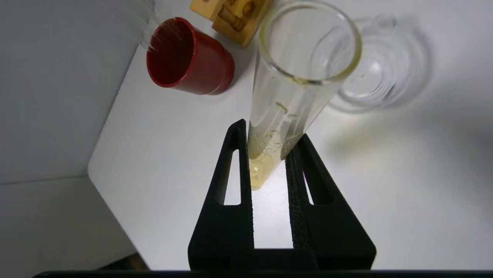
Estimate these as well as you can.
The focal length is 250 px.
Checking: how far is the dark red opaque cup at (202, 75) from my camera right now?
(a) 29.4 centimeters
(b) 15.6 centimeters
a
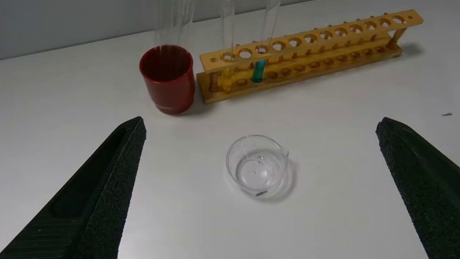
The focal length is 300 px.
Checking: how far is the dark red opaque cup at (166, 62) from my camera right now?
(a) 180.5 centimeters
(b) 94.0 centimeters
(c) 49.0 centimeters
c
